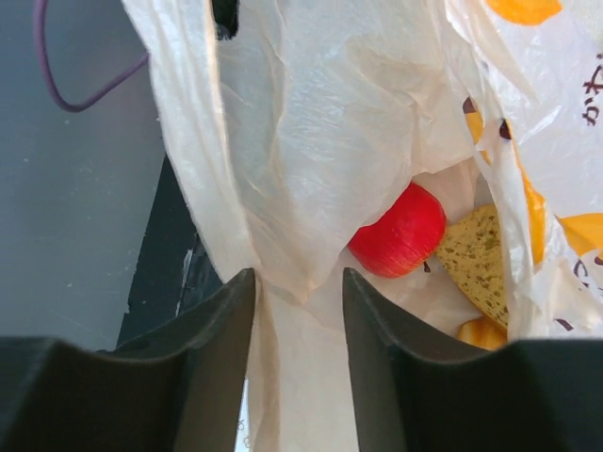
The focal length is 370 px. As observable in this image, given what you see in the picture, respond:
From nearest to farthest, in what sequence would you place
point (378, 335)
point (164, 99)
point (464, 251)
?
1. point (378, 335)
2. point (164, 99)
3. point (464, 251)

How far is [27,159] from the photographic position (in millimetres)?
418

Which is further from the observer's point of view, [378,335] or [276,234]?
[276,234]

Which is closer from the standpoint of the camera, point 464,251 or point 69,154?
point 464,251

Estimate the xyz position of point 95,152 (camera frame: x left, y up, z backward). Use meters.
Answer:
(0.227, 0.086, -0.405)

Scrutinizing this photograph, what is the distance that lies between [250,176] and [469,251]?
0.674ft

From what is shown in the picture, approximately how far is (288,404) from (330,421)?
0.039m

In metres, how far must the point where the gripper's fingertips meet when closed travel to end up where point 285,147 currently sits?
0.060

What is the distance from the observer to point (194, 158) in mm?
134

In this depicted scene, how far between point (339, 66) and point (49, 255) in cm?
38.9

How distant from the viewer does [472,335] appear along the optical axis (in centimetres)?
29.7

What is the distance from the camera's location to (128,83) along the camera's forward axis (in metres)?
0.412

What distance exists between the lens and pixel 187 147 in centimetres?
13.3

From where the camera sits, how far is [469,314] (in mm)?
310

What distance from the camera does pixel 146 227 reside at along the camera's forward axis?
0.380m

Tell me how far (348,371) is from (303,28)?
27.5 centimetres

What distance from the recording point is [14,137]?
425 millimetres

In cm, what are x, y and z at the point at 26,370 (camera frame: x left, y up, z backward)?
(2.4, -1.2, -3.2)

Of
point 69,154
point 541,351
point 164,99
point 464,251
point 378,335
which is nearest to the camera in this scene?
point 541,351

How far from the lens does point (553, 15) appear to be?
0.395 ft

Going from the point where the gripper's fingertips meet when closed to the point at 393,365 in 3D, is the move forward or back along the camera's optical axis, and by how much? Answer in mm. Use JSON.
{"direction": "back", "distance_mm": 85}

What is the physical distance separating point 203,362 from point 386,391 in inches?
1.37

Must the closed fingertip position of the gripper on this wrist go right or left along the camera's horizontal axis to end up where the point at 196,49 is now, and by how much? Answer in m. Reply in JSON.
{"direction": "left", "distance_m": 0.033}

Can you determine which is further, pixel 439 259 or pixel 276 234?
pixel 439 259

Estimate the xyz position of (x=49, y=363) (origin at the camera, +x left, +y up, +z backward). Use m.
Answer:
(0.023, -0.012, -0.033)

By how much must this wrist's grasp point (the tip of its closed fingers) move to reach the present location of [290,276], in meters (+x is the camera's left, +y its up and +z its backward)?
(0.004, -0.005, -0.043)

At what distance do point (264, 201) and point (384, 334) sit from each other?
0.111 metres
